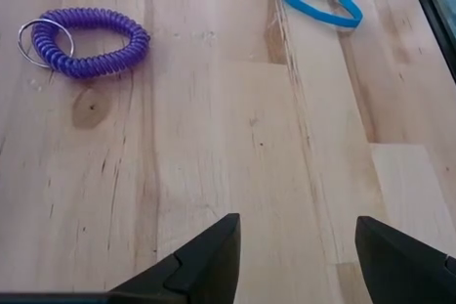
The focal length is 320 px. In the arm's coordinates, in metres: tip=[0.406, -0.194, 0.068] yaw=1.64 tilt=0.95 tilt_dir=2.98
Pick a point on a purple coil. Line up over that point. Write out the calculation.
Purple coil: at (86, 19)
Going straight down, the gripper lands at: (262, 269)
Error right in the picture ≈ -0.107 m
Error up in the picture ≈ 0.124 m
Picture right, in the arm's axes = (cos(yaw), sin(yaw)) = (cos(1.64), sin(1.64)) = (-0.069, 0.998)
Picture up, in the arm's axes = (-sin(yaw), cos(yaw)) = (-0.998, -0.069)
Move = error right × picture right + error up × picture up = -0.107 × (-0.069, 0.998) + 0.124 × (-0.998, -0.069) = (-0.116, -0.115) m
Goal = tip + move = (0.406, -0.194) + (-0.116, -0.115) = (0.290, -0.309) m
Length of the move = √((-0.116)² + (-0.115)²) = 0.163 m
Lined up before moving (within 0.02 m)? 0.163 ≥ 0.02, so no
